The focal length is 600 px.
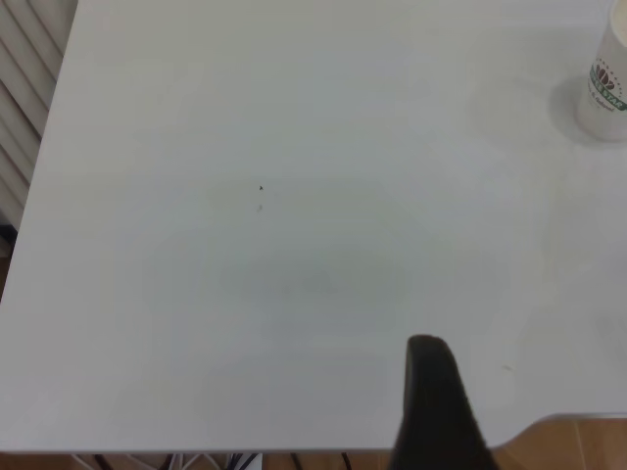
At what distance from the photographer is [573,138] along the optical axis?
1.908 ft

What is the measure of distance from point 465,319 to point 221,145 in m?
0.284

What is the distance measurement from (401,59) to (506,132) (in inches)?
5.41

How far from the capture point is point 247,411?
471 mm

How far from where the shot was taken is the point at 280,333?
0.499 m

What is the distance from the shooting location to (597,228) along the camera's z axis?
53.6 centimetres

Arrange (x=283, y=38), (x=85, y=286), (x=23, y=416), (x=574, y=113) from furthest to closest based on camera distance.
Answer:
(x=283, y=38), (x=574, y=113), (x=85, y=286), (x=23, y=416)

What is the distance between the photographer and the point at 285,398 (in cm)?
47.5

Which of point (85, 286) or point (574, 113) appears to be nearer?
point (85, 286)

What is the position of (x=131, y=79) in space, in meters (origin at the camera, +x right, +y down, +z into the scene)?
(-0.196, -0.170, 0.630)

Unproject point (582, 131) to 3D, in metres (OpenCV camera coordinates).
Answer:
(0.253, -0.107, 0.585)

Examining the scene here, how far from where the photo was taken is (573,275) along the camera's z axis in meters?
0.516

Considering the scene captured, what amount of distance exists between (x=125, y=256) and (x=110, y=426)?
0.483ft

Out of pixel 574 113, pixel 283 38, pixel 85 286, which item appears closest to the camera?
pixel 85 286

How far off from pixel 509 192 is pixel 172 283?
316 millimetres

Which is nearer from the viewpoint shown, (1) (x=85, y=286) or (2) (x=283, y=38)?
(1) (x=85, y=286)

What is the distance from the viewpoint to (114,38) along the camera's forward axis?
2.156 ft

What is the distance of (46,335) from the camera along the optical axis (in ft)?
1.656

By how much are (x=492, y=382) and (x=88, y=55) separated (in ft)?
1.713

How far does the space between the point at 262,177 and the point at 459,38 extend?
0.877ft

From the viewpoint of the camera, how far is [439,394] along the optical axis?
100 millimetres

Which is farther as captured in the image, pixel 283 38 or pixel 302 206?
pixel 283 38

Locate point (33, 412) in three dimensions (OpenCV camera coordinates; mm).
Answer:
(-225, 134, 476)
